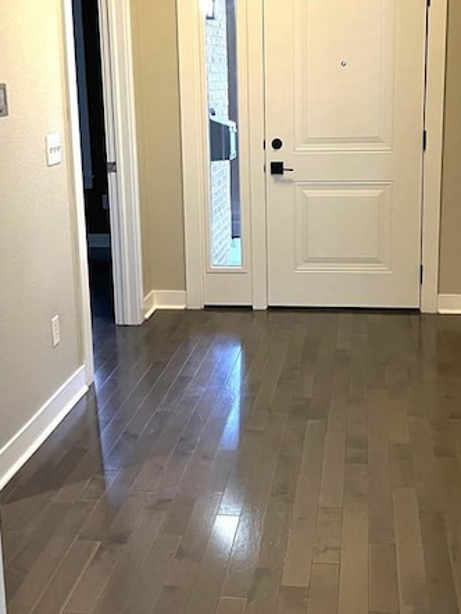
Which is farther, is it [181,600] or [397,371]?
[397,371]

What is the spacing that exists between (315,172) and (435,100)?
78 cm

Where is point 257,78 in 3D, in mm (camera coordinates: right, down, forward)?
(155, -1311, 4766)

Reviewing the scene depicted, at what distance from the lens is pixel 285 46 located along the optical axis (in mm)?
4708

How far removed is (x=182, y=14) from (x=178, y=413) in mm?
2372

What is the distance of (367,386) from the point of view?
12.7 feet

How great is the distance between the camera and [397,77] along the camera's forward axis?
4652mm

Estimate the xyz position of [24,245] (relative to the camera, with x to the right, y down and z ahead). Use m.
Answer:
(-0.78, -0.24, 3.19)

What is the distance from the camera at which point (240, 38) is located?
4.73m

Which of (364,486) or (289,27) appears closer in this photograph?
(364,486)

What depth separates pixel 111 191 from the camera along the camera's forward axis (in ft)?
15.5

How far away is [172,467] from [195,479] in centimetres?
14

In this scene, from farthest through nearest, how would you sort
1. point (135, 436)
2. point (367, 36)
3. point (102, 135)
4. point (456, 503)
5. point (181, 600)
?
point (102, 135) > point (367, 36) > point (135, 436) > point (456, 503) > point (181, 600)

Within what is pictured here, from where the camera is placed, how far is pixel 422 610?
2.32 metres

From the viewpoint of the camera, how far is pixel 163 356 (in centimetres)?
438

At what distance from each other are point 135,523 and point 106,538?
0.12 meters

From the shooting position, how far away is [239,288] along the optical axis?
16.9 ft

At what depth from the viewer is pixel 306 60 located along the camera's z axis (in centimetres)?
471

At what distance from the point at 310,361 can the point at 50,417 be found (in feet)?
4.39

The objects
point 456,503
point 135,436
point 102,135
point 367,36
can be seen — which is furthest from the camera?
point 102,135

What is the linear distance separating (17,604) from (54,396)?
50.1 inches

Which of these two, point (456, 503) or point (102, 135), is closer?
point (456, 503)

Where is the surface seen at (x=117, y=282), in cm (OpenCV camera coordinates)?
(-65, -14, 490)
